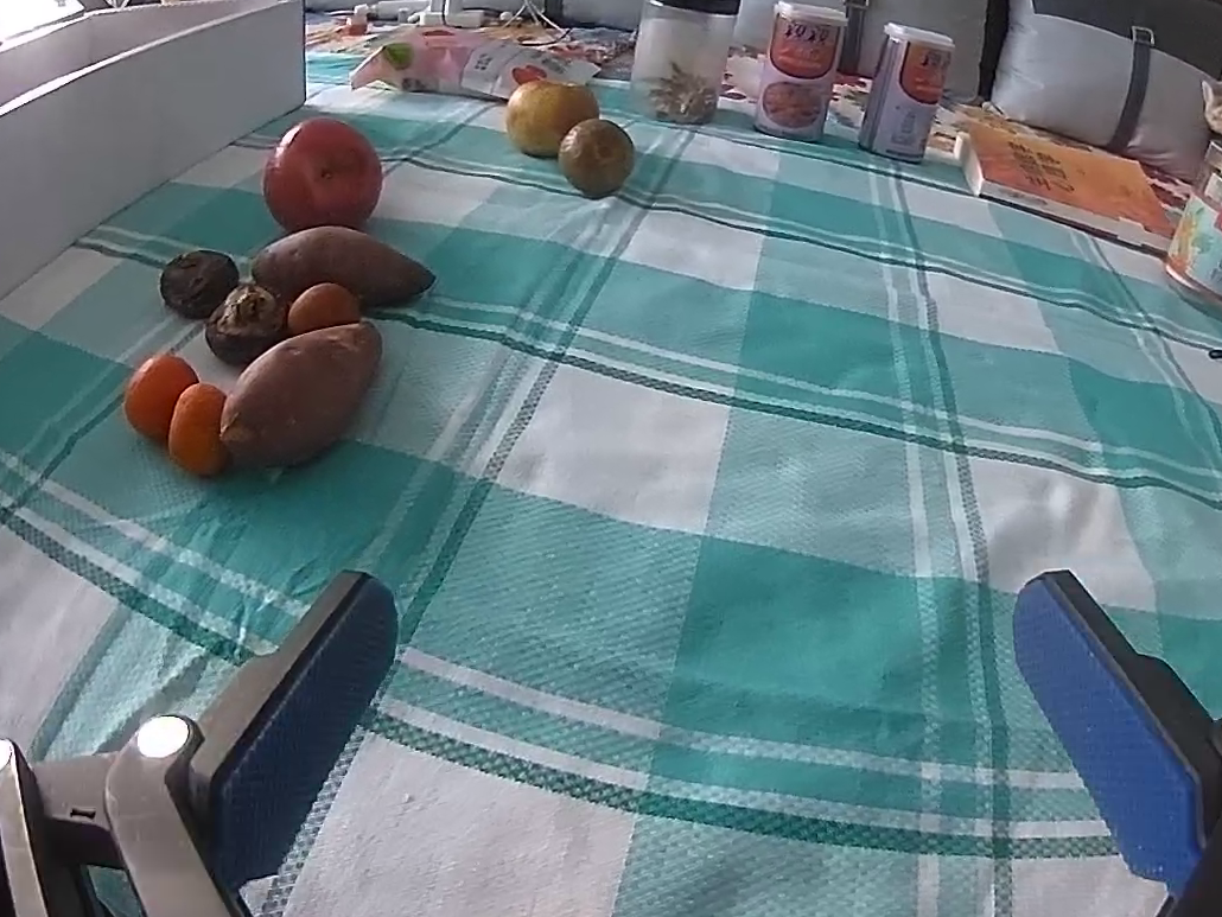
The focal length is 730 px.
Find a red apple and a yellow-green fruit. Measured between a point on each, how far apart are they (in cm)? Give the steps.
Red apple: at (325, 173), depth ≈ 34.2 cm
Yellow-green fruit: at (551, 115), depth ≈ 47.8 cm
Gap across the image ≈ 11.9 cm
Depth gap = 47.8 - 34.2 = 13.6 cm
Straight-line distance = √(gap across the image² + depth gap²) = √(11.9² + 13.6²) = 18.1 cm
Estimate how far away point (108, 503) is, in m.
0.194
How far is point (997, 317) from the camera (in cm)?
40.3
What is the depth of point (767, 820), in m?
0.159
